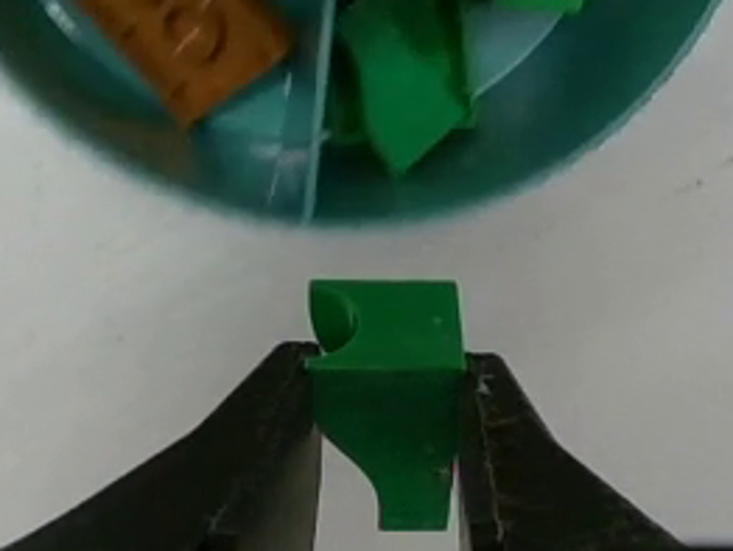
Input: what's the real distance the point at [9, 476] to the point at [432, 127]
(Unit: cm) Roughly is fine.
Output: 16 cm
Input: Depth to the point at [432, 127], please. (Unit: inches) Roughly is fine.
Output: 9 in
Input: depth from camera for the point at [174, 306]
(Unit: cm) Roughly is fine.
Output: 29 cm
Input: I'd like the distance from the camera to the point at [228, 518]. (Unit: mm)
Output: 89 mm
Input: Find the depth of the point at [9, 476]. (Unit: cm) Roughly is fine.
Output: 30 cm
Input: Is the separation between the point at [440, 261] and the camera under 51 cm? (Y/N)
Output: Y
